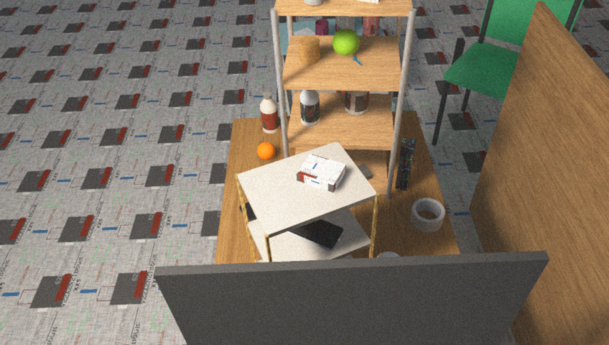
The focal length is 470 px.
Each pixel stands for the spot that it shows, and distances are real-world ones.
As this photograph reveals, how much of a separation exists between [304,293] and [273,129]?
929 millimetres

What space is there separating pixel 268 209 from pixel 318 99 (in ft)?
1.62

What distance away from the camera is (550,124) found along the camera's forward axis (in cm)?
149.0

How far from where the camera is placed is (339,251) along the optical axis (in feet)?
3.78

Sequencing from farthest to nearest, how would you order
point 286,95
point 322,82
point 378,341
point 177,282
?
1. point 286,95
2. point 322,82
3. point 378,341
4. point 177,282

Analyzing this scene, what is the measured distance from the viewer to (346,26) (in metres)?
2.50

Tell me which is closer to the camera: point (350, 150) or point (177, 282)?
point (177, 282)

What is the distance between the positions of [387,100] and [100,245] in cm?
154.5

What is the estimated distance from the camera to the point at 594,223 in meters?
1.28

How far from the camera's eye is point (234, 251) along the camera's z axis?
1402 mm

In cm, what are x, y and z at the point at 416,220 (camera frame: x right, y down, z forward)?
(33.9, 14.5, 141.5)

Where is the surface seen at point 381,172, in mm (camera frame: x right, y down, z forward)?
(263, -1, 1589)

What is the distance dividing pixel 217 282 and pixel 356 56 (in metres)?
0.76

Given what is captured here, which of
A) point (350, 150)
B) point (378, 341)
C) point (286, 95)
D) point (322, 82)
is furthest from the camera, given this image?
point (286, 95)

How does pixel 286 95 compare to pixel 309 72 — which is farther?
pixel 286 95

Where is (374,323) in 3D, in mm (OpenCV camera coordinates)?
(156, 336, 1037)

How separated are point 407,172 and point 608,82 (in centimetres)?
58.8

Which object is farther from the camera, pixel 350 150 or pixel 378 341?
pixel 350 150

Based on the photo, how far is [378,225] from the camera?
144.9cm

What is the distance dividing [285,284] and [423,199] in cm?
69.2

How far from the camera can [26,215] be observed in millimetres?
2380

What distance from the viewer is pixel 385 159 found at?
5.355ft

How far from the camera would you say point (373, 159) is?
5.354 feet
